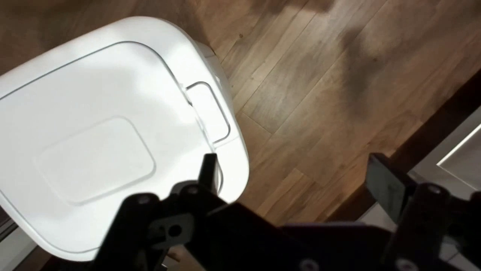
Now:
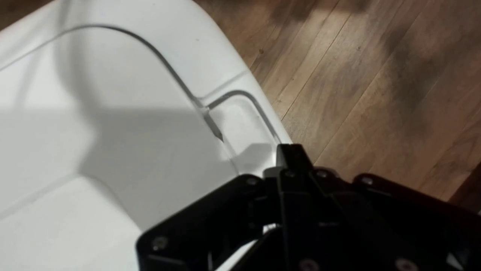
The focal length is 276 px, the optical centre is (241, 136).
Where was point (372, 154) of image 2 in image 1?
[322, 129]
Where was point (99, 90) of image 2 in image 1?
[131, 75]
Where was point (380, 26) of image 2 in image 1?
[339, 26]
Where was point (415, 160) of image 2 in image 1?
[354, 137]
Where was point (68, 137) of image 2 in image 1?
[113, 98]
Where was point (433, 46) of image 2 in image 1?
[378, 47]
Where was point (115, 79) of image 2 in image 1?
[140, 70]
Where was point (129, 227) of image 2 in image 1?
[141, 147]
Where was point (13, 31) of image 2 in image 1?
[88, 40]
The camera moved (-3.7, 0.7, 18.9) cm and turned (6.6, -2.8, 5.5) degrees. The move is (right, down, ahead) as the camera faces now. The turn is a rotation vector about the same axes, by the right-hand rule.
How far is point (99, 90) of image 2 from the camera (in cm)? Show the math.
In image 1: (131, 75)
Lens distortion: small
With the camera's turn undone = (131, 75) rotated by (-6.6, 2.8, -5.5) degrees = (144, 118)
Parallax in x = 144 - 99 = 45 px
Pixels from centre = 144 - 241 = -97 px
Depth = (focal length × move right - pixels from centre × move ahead) / parallax = (276 × (-3.7) - (-97) × 18.9) / 45 = (-1021.2 - (-1833.3)) / 45 = 812.1 / 45 = 18.0 cm
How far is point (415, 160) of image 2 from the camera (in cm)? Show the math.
In image 1: (354, 137)
Lens distortion: small
With the camera's turn undone = (354, 137) rotated by (-6.6, 2.8, -5.5) degrees = (372, 157)
Parallax in x = 372 - 415 = -43 px
Pixels from centre = 372 - 241 = 131 px
Depth = (focal length × move right - pixels from centre × move ahead) / parallax = (276 × (-3.7) - 131 × 18.9) / (-43) = (-1021.2 - 2475.9) / (-43) = -3497.1 / (-43) = 81.3 cm
